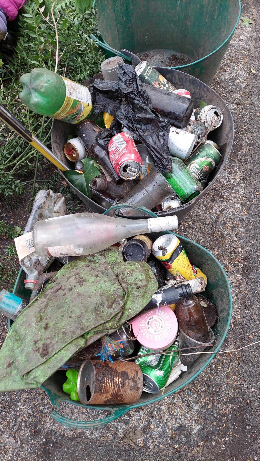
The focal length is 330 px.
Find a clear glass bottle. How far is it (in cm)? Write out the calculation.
Location: (90, 232)
Endpoints: (33, 239), (176, 222)
Apparent span = √((176 − 33)² + (239 − 222)²) = 144 px
Real span ≈ 27.6 cm
Distance = focal length × real span ÷ apparent span = 330 × 27.6 ÷ 144 = 63.2 cm
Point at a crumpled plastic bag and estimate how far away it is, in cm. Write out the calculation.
Location: (132, 114)
Endpoints: (100, 80), (171, 167)
Apparent span = √((171 − 100)² + (167 − 80)²) = 112 px
Real span ≈ 26.3 cm
Distance = focal length × real span ÷ apparent span = 330 × 26.3 ÷ 112 = 77.5 cm
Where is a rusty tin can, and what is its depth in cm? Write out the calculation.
Location: (109, 382)
Endpoints: (76, 383), (142, 381)
Apparent span = √((142 − 76)² + (383 − 381)²) = 66 px
Real span ≈ 11.6 cm
Distance = focal length × real span ÷ apparent span = 330 × 11.6 ÷ 66 = 58.0 cm
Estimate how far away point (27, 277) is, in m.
0.678
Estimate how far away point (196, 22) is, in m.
1.057
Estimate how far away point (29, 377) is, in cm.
53.3
